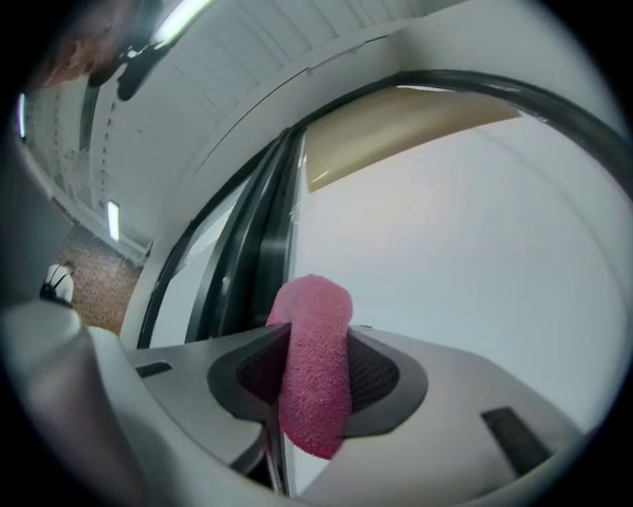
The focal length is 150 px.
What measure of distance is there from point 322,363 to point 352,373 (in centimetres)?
2.4

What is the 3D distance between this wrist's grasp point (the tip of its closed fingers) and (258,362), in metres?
0.05

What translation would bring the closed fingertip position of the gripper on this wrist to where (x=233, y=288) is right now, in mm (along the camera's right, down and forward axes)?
(-125, 5, 103)

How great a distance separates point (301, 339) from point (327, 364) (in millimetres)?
25

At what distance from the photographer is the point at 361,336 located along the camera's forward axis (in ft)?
0.28

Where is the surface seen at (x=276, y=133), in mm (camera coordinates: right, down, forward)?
(-372, -1035, 1085)

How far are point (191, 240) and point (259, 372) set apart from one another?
1915mm

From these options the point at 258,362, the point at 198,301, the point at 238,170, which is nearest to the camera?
the point at 258,362

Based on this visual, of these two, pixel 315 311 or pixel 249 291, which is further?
pixel 249 291

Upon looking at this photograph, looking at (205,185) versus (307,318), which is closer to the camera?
(307,318)

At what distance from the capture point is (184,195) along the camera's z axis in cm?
139.7

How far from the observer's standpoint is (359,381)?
0.259 feet

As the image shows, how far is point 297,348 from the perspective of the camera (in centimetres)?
9.2

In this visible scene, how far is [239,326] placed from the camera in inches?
7.62

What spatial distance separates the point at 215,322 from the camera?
0.18 m

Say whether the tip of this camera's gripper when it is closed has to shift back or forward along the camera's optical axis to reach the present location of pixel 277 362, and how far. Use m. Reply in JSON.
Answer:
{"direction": "back", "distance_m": 0.025}

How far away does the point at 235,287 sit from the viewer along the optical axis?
0.699 ft

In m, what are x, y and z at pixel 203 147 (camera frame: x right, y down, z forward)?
(-1.145, -1.030, 1.076)

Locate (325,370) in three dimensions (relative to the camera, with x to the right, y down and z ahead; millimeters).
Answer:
(5, 80, 84)

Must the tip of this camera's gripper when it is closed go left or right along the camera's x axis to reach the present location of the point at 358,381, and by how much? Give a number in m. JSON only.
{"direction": "right", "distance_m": 0.034}

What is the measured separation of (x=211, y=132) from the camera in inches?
39.18

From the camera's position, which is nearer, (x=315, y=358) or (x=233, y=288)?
(x=315, y=358)

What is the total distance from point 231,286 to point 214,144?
5.402 feet

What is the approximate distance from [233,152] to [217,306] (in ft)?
5.14

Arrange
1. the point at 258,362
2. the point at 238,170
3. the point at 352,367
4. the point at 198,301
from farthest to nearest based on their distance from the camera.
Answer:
the point at 238,170, the point at 198,301, the point at 352,367, the point at 258,362

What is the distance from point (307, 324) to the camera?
97mm
